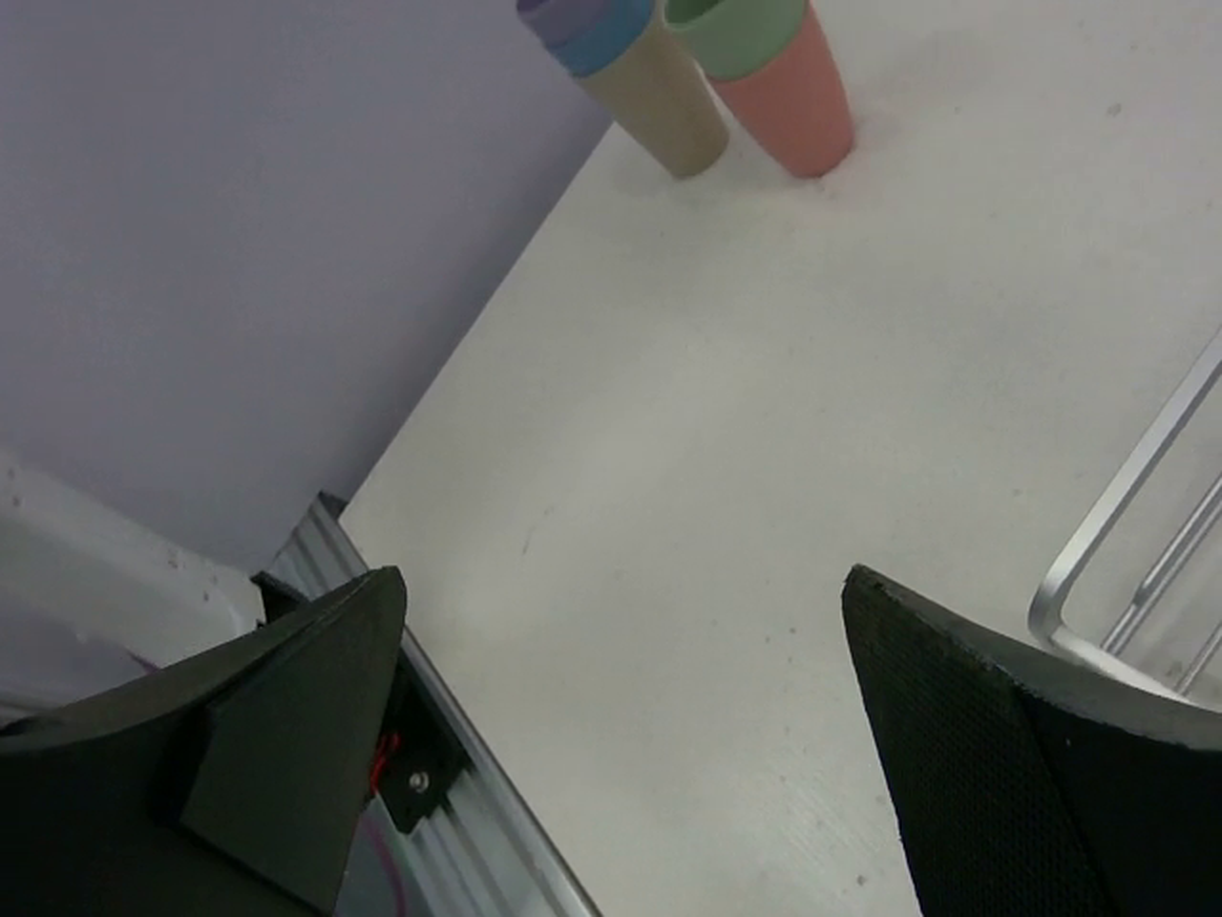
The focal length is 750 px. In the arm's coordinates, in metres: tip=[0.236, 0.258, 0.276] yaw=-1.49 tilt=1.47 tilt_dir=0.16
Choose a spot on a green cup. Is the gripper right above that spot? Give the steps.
Green cup: pixel (732, 37)
Where the gripper would land: (983, 772)
Gap right in the picture ≈ -0.009 m
Gap up in the picture ≈ 0.393 m
Picture right, in the arm's axes = (cos(yaw), sin(yaw)) = (cos(-1.49), sin(-1.49)) = (0.081, -0.997)
Picture up, in the arm's axes = (-sin(yaw), cos(yaw)) = (0.997, 0.081)
Move = gap right × picture right + gap up × picture up = -0.009 × (0.081, -0.997) + 0.393 × (0.997, 0.081) = (0.391, 0.041) m
Target = tip + move = (0.236, 0.258) + (0.391, 0.041) = (0.627, 0.299) m
Distance to move = √(0.391² + 0.041²) = 0.393 m
Lined up (within 0.02 m)? 0.393 ≥ 0.02, so no
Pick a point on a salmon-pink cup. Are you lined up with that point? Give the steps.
Salmon-pink cup: pixel (791, 106)
Where the gripper would land: (983, 772)
Gap right in the picture ≈ -0.001 m
Gap up in the picture ≈ 0.394 m
Picture right, in the arm's axes = (cos(yaw), sin(yaw)) = (cos(-1.49), sin(-1.49)) = (0.081, -0.997)
Picture up, in the arm's axes = (-sin(yaw), cos(yaw)) = (0.997, 0.081)
Move = gap right × picture right + gap up × picture up = -0.001 × (0.081, -0.997) + 0.394 × (0.997, 0.081) = (0.393, 0.033) m
Target = tip + move = (0.236, 0.258) + (0.393, 0.033) = (0.629, 0.291) m
Distance to move = √(0.393² + 0.033²) = 0.394 m
Lined up (within 0.02 m)? 0.394 ≥ 0.02, so no
